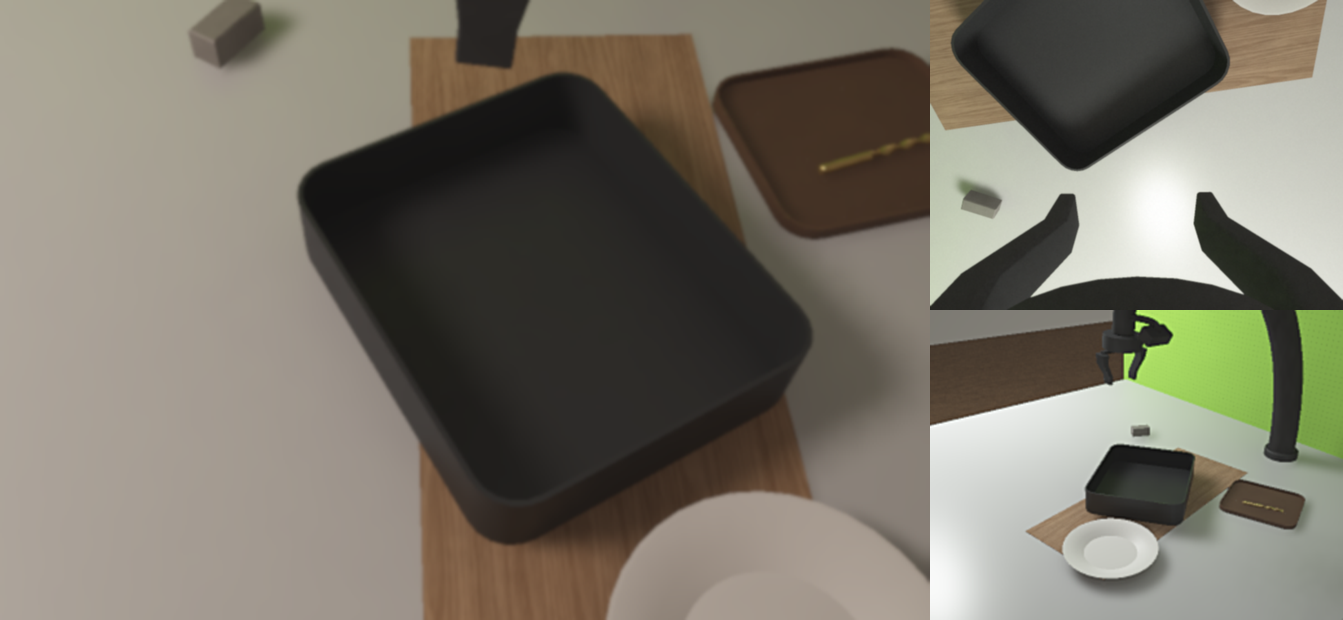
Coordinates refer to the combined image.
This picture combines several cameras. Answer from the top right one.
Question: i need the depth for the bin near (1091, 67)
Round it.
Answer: It's about 0.34m away.

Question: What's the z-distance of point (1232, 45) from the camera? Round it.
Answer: That's 0.33m.

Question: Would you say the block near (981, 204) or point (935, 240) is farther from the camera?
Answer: The more distant is point (935, 240).

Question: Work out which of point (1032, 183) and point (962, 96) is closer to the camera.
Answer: Closer: point (962, 96)

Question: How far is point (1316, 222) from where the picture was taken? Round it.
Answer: It's about 0.49m away.

